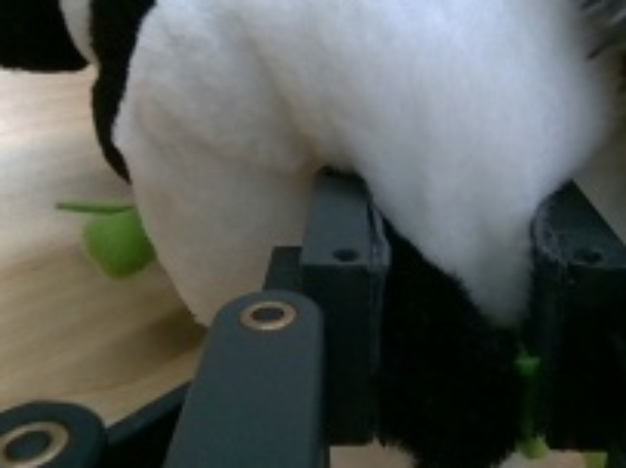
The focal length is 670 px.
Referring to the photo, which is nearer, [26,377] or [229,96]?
[229,96]

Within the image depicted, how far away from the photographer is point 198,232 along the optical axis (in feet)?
0.34

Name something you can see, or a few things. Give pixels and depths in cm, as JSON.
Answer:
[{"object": "panda", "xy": [396, 112], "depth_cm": 8.2}]

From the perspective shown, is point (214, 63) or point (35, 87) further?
point (35, 87)

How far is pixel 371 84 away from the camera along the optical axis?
81mm

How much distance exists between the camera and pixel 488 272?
85 mm

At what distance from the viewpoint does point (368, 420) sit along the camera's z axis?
0.263ft

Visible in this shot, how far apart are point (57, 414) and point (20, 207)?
0.20 metres

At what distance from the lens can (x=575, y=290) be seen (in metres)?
0.07

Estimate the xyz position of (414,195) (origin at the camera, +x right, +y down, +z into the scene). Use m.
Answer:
(0.013, -0.005, 0.085)

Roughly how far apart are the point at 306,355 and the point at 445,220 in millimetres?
30

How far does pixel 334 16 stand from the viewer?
0.267ft

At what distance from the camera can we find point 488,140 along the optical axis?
0.263 feet

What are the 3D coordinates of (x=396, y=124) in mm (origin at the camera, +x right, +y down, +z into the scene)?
(10, -14, 82)

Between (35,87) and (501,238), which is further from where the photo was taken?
(35,87)

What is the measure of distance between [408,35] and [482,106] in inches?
0.49

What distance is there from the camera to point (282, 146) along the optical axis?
95 mm

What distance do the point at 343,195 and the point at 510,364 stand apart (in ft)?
0.10
